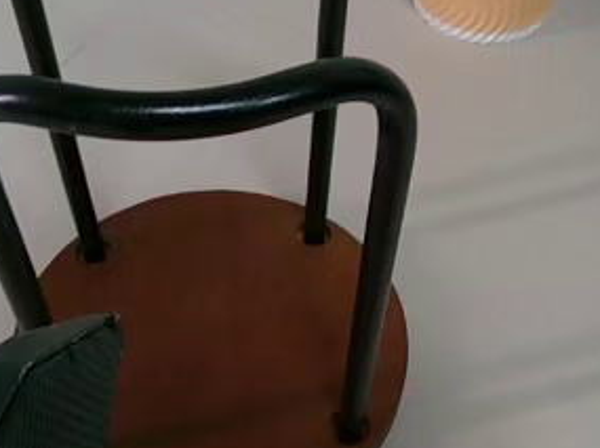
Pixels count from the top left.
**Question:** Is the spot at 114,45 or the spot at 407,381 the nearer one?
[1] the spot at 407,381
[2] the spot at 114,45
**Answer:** [1] the spot at 407,381

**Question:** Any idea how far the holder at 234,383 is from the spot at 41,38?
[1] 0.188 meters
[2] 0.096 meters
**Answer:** [2] 0.096 meters

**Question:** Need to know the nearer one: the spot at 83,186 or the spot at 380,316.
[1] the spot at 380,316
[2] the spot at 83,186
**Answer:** [1] the spot at 380,316

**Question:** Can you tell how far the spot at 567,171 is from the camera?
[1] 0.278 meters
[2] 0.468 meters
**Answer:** [1] 0.278 meters

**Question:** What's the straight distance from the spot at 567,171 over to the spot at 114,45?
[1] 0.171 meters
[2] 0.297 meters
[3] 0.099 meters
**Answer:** [1] 0.171 meters

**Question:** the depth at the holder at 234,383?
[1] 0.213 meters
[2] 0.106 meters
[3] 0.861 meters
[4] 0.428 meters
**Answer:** [1] 0.213 meters

